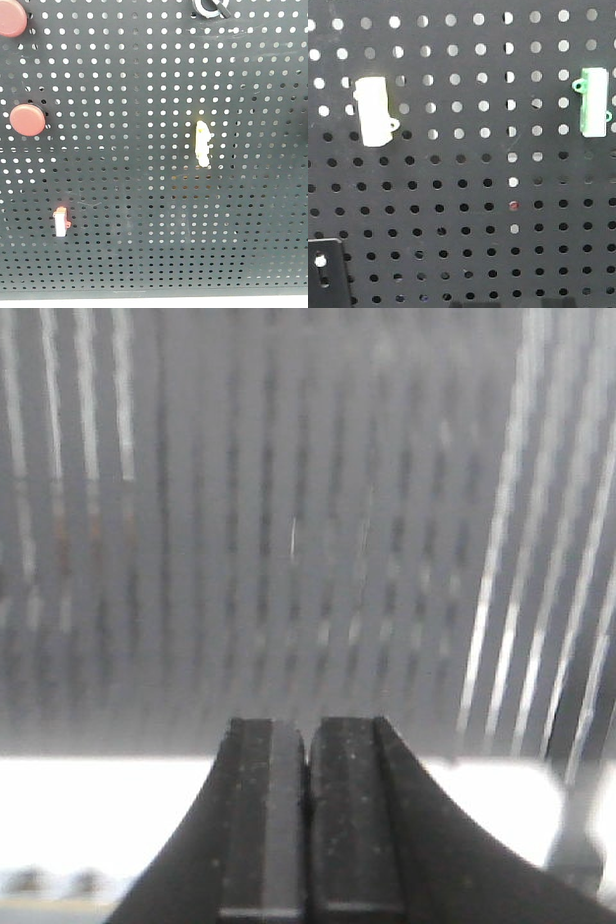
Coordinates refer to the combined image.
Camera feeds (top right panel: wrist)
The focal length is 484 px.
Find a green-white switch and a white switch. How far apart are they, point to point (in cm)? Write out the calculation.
Green-white switch: at (595, 101), depth ≈ 27.9 cm
White switch: at (375, 111), depth ≈ 27.7 cm
Difference in the image plane ≈ 12.6 cm
Depth difference = 27.9 − 27.7 = 0.2 cm
Straight-line distance = √(difference in the image plane² + depth difference²) = √(12.6² + 0.2²) = 12.6 cm
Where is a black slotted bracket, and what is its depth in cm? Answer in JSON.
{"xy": [327, 300], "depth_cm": 33.2}
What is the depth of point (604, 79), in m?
0.277
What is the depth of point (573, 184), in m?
0.313
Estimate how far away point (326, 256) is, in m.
0.323
